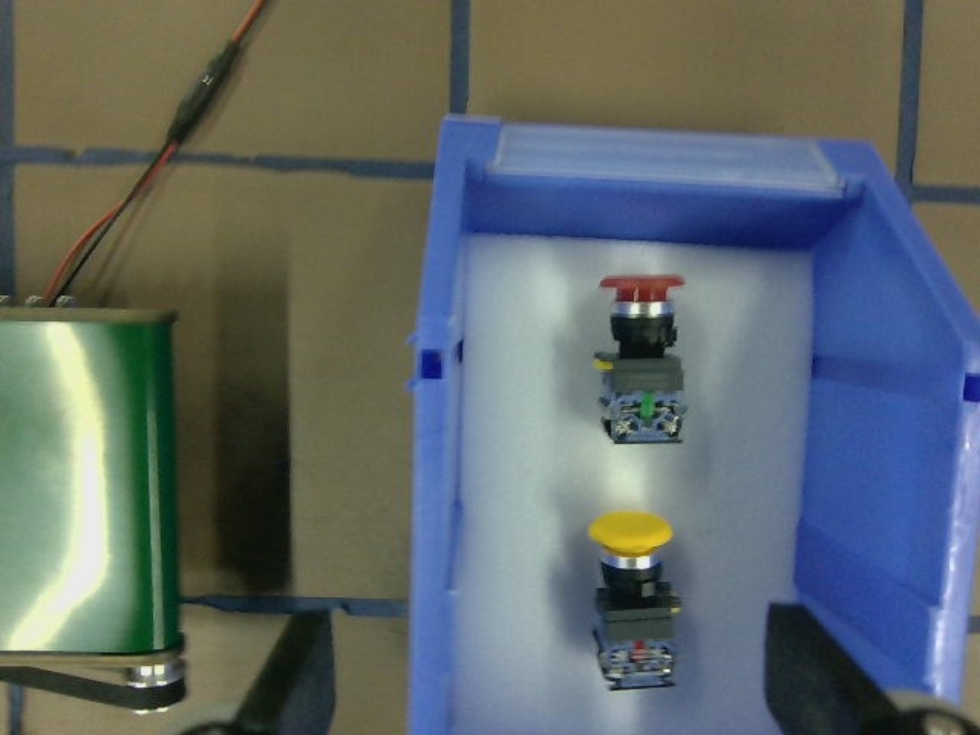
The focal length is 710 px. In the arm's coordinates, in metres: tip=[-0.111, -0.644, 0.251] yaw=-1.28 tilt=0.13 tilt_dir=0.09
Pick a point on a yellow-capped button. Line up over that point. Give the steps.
Yellow-capped button: pixel (623, 532)
Going straight down, the gripper lands at: (508, 484)
Error right in the image: about 0.056 m
Error up in the image: about -0.022 m
Image right, in the arm's axes = (cos(yaw), sin(yaw)) = (cos(-1.28), sin(-1.28)) = (0.287, -0.958)
Image up, in the arm's axes = (-sin(yaw), cos(yaw)) = (0.958, 0.287)
Move = error right * image right + error up * image up = 0.056 * (0.287, -0.958) + (-0.022) * (0.958, 0.287) = (-0.005, -0.060) m
New position = tip + move = (-0.111, -0.644) + (-0.005, -0.060) = (-0.116, -0.704) m
Distance to move = sqrt((-0.005)^2 + (-0.060)^2) = 0.060 m
Lined up before the move (within 0.02 m)? 0.060 >= 0.02, so no
